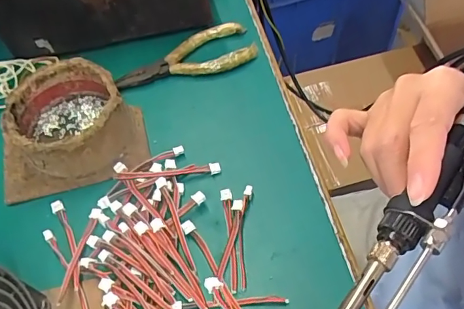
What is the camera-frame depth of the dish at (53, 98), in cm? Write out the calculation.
Edges: (7, 102), (120, 102)
Actual size parallel to the image plane ≈ 8.6 cm
Apparent size = 120 - 7 = 113 px
Focal length ≈ 440 px
Depth = focal length * actual size / apparent size = 440 * 8.6 / 113 = 33.5 cm
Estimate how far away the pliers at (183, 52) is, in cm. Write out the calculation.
Edges: (116, 80), (243, 33)
Actual size parallel to the image plane ≈ 11.8 cm
Apparent size = sqrt((243 - 116)^2 + (80 - 33)^2) = 135 px
Depth = focal length * actual size / apparent size = 440 * 11.8 / 135 = 38.5 cm
